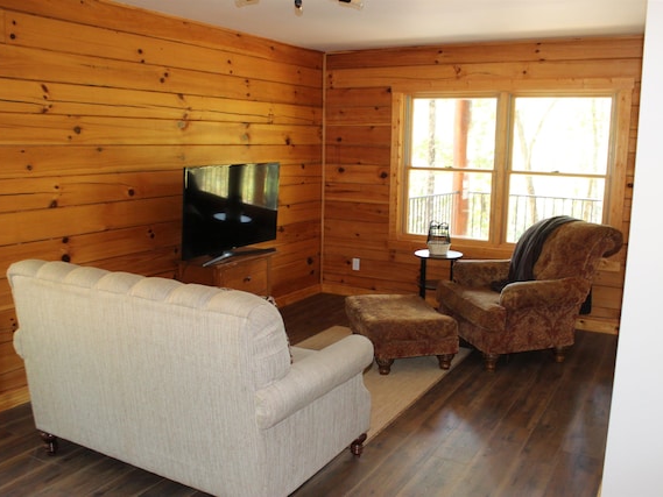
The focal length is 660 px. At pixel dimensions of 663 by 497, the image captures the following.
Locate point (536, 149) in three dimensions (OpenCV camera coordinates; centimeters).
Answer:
(172, -83, 555)

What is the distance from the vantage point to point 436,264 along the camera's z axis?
19.7ft

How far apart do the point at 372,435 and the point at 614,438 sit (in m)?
1.53

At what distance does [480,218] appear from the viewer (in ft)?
19.2

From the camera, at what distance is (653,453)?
2.08 metres

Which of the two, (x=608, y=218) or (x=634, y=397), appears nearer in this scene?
(x=634, y=397)

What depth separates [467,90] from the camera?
566 centimetres

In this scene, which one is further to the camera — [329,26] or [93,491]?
[329,26]

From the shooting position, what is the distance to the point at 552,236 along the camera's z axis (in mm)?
4715

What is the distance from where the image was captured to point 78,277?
281cm

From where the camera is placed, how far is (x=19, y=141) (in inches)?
144

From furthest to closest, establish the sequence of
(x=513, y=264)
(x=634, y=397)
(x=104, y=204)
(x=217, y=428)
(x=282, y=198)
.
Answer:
(x=282, y=198) → (x=513, y=264) → (x=104, y=204) → (x=217, y=428) → (x=634, y=397)

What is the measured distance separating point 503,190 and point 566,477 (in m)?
3.09

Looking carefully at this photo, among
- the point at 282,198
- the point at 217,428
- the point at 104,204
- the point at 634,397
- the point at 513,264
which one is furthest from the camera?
the point at 282,198

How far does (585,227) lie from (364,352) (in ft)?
7.55

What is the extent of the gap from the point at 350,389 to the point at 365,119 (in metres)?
3.68

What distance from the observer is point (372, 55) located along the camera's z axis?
6.05m

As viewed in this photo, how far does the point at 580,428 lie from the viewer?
11.7 ft

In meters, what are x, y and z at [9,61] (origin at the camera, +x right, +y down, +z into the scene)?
(-1.72, -1.00, 3.58)

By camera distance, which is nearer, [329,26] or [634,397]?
[634,397]

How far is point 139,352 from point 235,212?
7.52 ft

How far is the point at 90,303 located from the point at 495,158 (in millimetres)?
3894

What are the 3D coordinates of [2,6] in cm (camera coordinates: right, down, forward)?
(-173, -127, 352)
